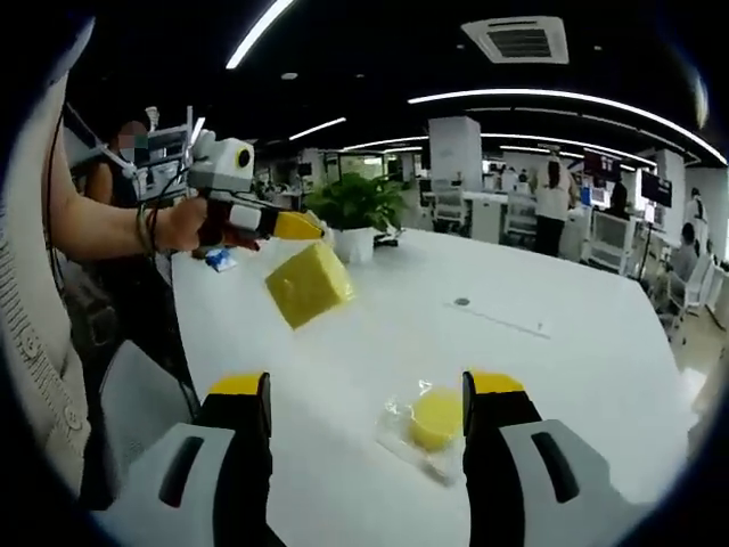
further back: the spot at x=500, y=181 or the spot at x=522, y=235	the spot at x=500, y=181
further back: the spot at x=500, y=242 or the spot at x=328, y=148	the spot at x=328, y=148
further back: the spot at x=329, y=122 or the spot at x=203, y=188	the spot at x=329, y=122
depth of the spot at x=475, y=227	2.96 m
